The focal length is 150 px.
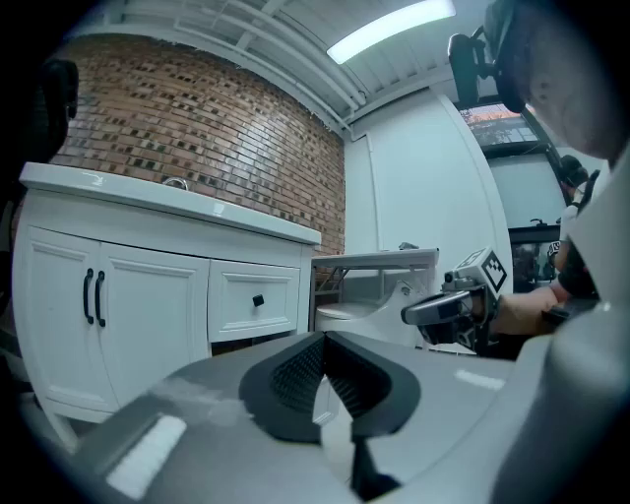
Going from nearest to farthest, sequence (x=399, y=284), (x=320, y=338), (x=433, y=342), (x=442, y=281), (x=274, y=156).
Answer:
(x=320, y=338) → (x=433, y=342) → (x=399, y=284) → (x=442, y=281) → (x=274, y=156)

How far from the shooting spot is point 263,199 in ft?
3.039

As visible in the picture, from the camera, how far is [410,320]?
7.18 inches

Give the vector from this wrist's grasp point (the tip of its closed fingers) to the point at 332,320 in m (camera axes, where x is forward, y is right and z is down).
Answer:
(0.694, 0.081, 0.330)

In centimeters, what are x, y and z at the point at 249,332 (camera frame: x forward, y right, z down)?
(38.5, -19.6, 23.1)

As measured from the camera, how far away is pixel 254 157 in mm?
881

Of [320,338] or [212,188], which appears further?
[212,188]

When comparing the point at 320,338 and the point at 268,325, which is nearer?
the point at 320,338

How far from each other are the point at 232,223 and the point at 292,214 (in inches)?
29.91

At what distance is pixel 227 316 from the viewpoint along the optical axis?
353 millimetres

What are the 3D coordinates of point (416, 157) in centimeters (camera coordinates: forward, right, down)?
(106.1, 90.8, -86.8)

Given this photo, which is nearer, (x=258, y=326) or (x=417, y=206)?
(x=258, y=326)

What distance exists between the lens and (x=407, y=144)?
44.27 inches

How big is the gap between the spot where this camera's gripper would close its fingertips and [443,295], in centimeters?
22.8

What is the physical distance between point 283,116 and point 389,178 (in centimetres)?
113.4

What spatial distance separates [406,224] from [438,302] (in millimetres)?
1121

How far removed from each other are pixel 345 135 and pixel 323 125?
0.398m

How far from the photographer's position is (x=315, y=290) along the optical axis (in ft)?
3.523

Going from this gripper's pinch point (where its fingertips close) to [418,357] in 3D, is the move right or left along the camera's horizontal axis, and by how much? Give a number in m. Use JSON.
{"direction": "right", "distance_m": 0.044}

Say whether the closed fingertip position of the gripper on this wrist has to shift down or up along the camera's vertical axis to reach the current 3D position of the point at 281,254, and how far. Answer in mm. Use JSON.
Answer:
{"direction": "up", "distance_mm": 50}

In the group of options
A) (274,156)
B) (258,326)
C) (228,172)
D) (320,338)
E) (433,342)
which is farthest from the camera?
(274,156)

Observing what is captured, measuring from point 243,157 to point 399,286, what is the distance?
3.988 feet

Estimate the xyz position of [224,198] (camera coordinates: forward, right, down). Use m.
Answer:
(0.760, -0.535, -0.323)

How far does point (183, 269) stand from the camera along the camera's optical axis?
287mm

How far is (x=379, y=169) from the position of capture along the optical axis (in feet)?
4.274

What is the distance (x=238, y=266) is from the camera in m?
0.383

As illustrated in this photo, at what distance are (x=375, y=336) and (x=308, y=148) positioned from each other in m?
1.570
